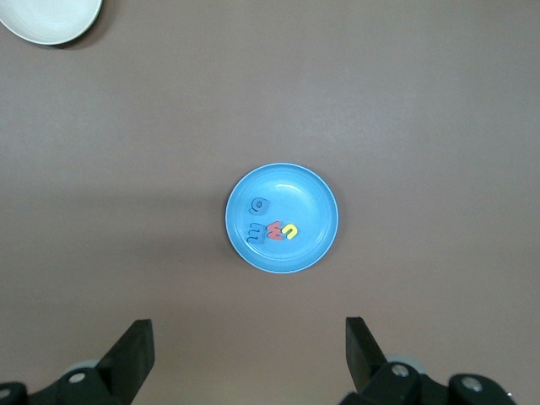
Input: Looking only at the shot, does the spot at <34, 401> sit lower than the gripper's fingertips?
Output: yes
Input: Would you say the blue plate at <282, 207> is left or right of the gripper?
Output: right
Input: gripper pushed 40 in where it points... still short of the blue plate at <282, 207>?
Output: no
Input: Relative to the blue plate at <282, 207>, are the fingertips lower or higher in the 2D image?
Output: lower
